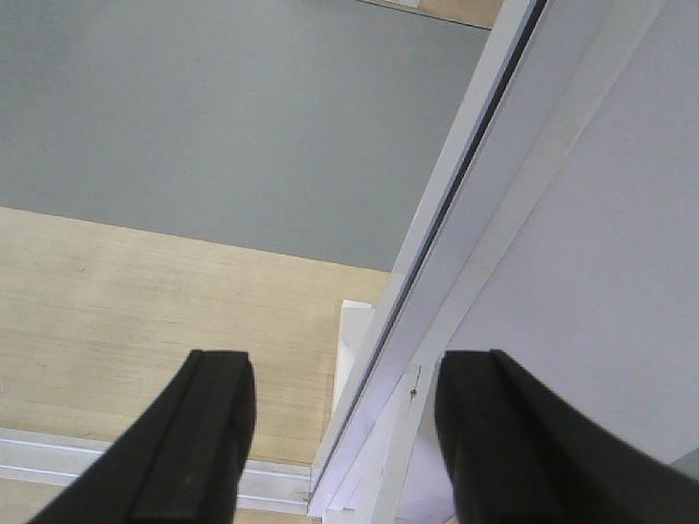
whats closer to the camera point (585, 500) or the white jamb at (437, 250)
Point (585, 500).
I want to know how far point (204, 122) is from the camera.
Roughly 192.5 cm.
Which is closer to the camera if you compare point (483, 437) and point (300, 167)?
Point (483, 437).
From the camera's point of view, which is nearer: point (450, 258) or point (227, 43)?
Point (450, 258).
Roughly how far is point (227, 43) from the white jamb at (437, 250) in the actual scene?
Roughly 212.8 cm.
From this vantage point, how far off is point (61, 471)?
Roughly 104.0 cm.
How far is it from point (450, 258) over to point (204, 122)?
Roughly 164.5 cm.
